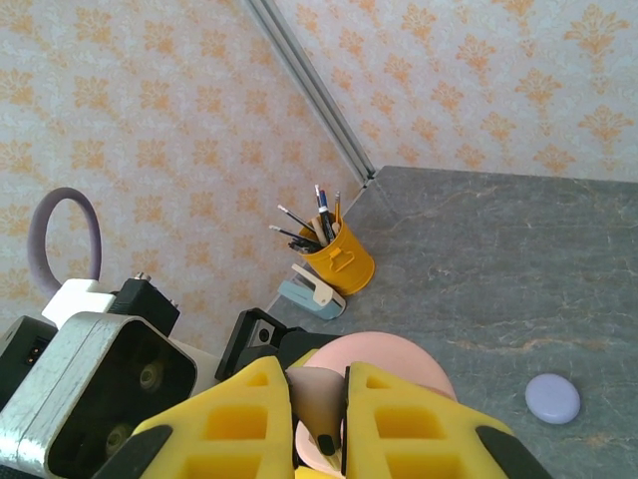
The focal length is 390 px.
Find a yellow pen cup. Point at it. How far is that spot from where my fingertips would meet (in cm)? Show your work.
Where the fingertips would meet: at (324, 382), depth ≈ 9.3 cm
Yellow pen cup: at (344, 264), depth ≈ 62.8 cm
Ahead = object depth - fingertip depth = 62.8 - 9.3 = 53.5 cm
Right of the fingertips ≈ 3.4 cm
Down from the fingertips ≈ 1.1 cm
Straight-line distance = √(ahead² + right² + down²) = √(53.5² + 3.4² + 1.1²) = 53.6 cm
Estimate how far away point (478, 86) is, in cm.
57.1
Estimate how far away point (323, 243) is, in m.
0.659
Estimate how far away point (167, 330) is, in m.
0.140
